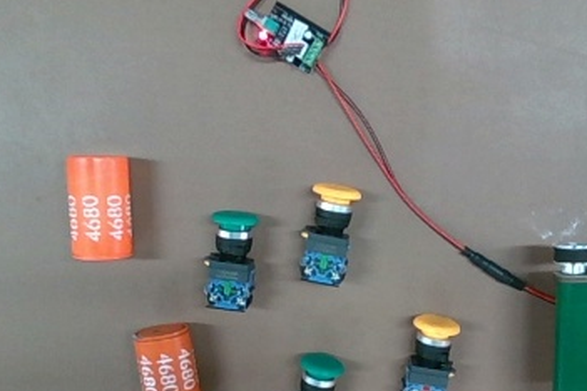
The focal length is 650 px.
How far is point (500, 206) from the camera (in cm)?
53.1
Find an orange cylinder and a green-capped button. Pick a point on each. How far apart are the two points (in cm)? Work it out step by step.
Orange cylinder: pixel (99, 177), depth ≈ 49.5 cm
Green-capped button: pixel (318, 365), depth ≈ 53.6 cm
Gap across the image ≈ 22.2 cm
Depth gap = 53.6 - 49.5 = 4.1 cm
Straight-line distance = √(gap across the image² + depth gap²) = √(22.2² + 4.1²) = 22.6 cm
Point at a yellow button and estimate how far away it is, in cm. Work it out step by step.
Position in the image: (433, 324)
Edges: (413, 323), (459, 330)
Size in the image = √((459 - 413)² + (330 - 323)²) = 47 px
Real size ≈ 3.7 cm
Distance from the camera = focal length · real size / size in the image = 650 · 3.7 / 47 = 51.2 cm
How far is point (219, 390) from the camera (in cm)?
57.1
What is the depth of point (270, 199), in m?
0.537
